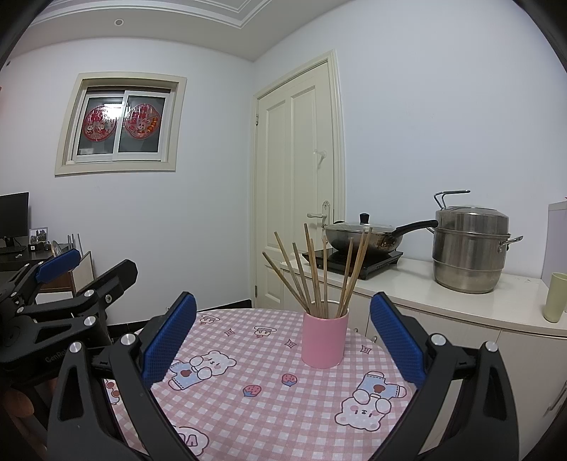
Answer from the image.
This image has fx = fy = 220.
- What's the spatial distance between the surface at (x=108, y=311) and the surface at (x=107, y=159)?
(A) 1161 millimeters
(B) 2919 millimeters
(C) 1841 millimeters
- A
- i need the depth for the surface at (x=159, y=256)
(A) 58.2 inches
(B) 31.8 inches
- A
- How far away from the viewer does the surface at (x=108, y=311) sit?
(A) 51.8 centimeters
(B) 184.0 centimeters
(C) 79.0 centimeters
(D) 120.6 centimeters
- D
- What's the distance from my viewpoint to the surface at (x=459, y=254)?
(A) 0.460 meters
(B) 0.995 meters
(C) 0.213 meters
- A
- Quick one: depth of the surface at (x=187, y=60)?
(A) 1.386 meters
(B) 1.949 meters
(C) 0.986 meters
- A
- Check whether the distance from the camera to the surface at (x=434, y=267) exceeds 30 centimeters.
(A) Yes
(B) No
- A
